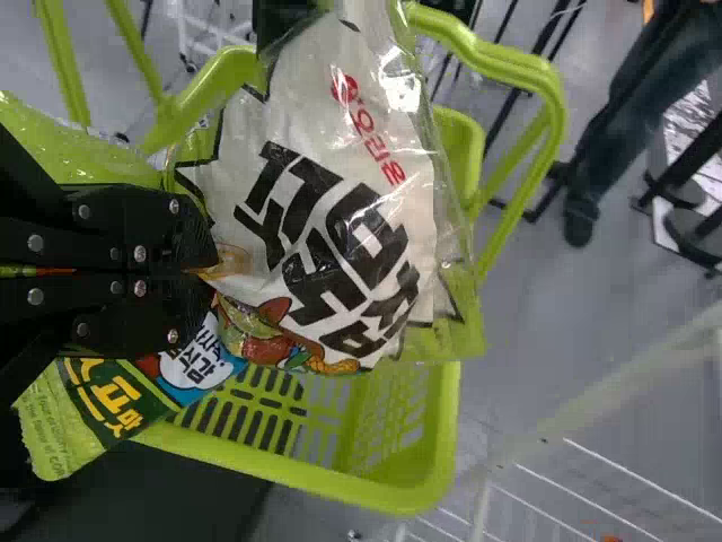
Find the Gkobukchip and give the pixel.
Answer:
[327, 192]

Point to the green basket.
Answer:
(420, 480)

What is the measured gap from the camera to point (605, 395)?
0.313m
